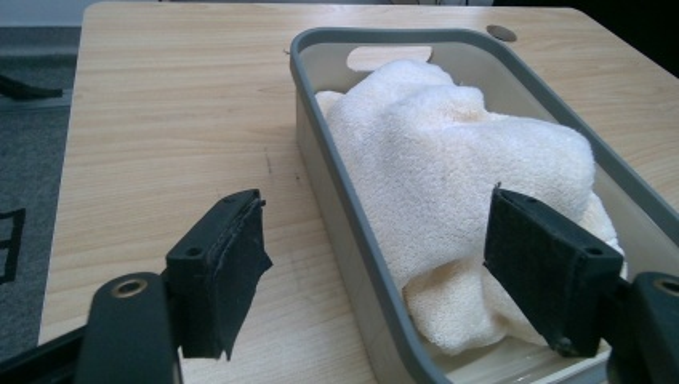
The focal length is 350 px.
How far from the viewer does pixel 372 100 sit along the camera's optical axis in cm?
23.4

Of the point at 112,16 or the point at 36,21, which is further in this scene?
the point at 36,21

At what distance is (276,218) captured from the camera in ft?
0.853

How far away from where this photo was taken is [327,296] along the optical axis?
231mm

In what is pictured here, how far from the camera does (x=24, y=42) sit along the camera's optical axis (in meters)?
1.154

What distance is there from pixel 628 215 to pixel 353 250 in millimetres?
183

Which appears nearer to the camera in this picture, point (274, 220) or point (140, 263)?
point (140, 263)

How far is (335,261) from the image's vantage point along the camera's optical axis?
247mm

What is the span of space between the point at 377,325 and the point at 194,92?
271mm

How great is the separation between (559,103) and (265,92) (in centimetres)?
25.8

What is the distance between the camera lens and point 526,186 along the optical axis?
166 mm

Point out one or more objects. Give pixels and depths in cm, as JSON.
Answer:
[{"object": "towel", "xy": [447, 151], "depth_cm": 18.4}]

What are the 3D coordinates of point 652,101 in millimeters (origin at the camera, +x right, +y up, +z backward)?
(434, 126, -479)

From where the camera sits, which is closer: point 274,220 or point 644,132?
point 274,220

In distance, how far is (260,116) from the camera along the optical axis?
0.324 meters

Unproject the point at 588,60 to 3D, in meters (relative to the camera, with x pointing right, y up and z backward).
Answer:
(0.377, 0.201, -0.522)

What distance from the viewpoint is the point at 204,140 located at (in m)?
0.295

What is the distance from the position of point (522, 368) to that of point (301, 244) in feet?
0.542
